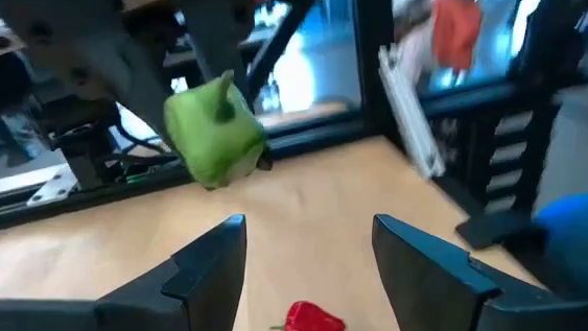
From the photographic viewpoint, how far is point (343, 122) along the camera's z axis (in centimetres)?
44.5

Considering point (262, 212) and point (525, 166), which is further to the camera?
point (525, 166)

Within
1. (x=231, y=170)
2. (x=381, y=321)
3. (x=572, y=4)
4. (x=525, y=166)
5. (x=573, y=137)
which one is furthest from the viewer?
(x=573, y=137)

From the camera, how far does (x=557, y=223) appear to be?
0.264 m

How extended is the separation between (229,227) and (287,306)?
16.3 cm

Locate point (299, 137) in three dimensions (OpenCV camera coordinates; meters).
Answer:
(0.006, -0.036, 0.437)

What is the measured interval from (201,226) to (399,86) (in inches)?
10.03

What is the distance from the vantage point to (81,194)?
0.405m

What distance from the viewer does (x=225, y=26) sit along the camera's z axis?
0.114 m

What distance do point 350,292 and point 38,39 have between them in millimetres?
218

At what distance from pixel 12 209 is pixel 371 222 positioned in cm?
43.7

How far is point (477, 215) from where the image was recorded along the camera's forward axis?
273 mm

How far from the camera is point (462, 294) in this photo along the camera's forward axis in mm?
66

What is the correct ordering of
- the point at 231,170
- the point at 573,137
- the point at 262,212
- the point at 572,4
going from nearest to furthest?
the point at 231,170 → the point at 262,212 → the point at 572,4 → the point at 573,137

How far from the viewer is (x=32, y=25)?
0.099 m

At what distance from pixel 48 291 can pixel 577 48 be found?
634mm

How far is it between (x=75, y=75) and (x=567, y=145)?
6.130 ft

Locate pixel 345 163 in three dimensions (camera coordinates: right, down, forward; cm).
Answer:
(5.9, -0.2, 39.3)

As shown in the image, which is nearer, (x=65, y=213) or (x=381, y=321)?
(x=381, y=321)

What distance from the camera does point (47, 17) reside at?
99mm

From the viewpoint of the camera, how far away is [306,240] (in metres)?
0.288

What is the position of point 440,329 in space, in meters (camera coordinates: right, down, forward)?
(0.032, 0.036, 0.073)
